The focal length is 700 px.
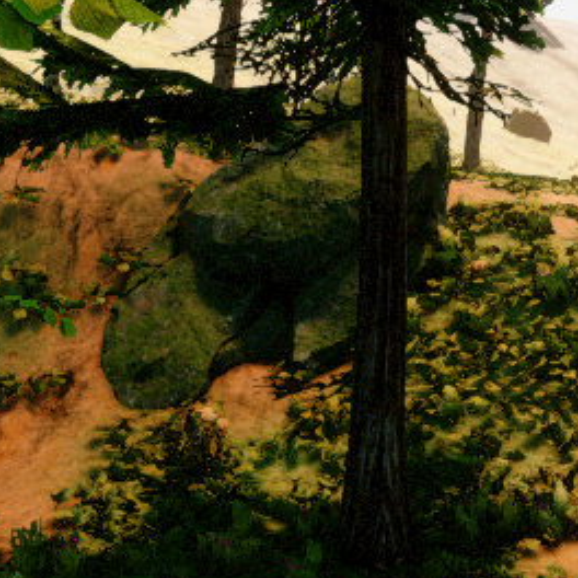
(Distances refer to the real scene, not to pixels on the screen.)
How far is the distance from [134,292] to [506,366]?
5328mm

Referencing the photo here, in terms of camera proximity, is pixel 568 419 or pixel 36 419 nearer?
pixel 568 419

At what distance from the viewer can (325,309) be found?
9.85 meters

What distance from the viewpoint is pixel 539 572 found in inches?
236

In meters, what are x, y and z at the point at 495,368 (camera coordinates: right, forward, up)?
(2.63, 8.85, -0.97)

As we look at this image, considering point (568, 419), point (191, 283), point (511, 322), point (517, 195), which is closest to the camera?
point (568, 419)

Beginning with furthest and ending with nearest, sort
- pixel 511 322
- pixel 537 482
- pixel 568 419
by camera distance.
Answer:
pixel 511 322
pixel 568 419
pixel 537 482

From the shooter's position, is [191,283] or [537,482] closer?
[537,482]

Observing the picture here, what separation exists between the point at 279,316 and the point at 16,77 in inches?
189

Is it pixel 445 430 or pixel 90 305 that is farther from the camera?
pixel 90 305

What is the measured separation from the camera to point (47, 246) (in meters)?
11.1

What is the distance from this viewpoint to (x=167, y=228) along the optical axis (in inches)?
453

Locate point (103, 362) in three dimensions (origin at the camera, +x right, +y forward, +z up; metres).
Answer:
(-2.31, 9.99, -0.83)

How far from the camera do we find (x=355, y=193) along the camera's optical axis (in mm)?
10262

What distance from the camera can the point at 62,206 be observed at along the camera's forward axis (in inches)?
450

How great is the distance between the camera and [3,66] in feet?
21.4

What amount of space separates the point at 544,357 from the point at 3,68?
668cm

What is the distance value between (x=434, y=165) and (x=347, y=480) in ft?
19.0

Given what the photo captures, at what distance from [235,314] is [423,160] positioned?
3.57m

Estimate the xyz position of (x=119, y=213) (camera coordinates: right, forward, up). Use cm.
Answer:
(-259, 1158, 128)

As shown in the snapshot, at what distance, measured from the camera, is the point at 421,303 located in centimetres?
1008

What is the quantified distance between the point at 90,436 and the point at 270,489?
2427 millimetres

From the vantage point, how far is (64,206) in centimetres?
1143
